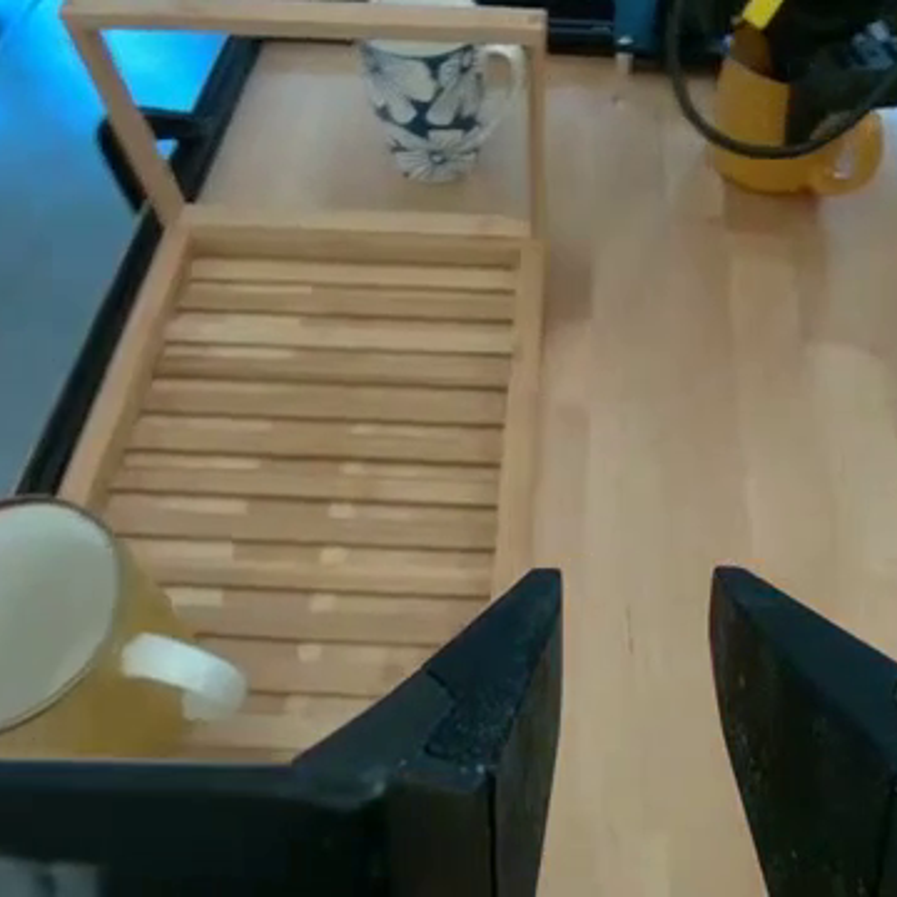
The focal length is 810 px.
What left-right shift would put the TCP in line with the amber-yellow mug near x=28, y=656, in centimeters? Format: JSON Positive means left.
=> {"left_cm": 20.5}
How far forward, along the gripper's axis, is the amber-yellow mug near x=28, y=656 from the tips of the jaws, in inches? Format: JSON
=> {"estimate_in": 6.0}
